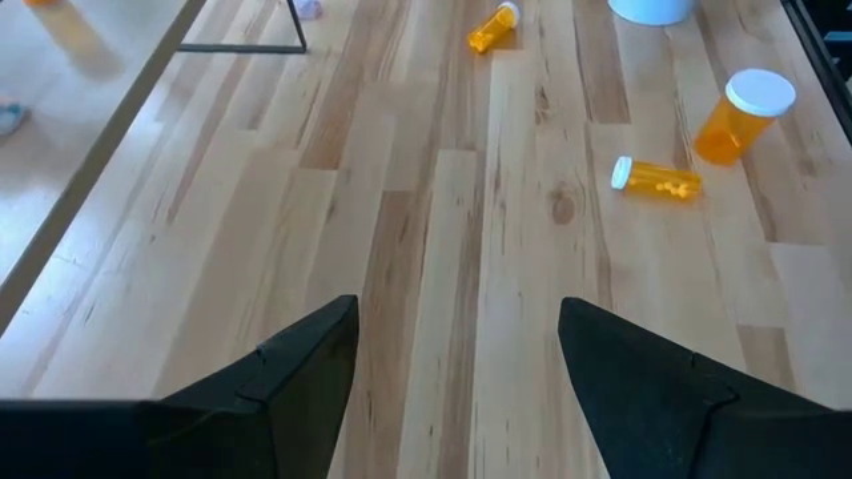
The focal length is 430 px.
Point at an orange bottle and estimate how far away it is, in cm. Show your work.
Location: (643, 178)
Endpoints: (614, 171), (700, 190)
Size in the image = √((700 − 614)² + (190 − 171)²) = 88 px
Actual size ≈ 7.0 cm
Depth = focal length × actual size / size in the image = 430 × 7.0 / 88 = 34.2 cm
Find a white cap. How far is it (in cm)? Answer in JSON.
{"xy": [759, 91], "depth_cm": 32.9}
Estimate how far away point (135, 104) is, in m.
0.250
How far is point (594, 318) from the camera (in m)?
0.092
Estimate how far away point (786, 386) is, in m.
0.289
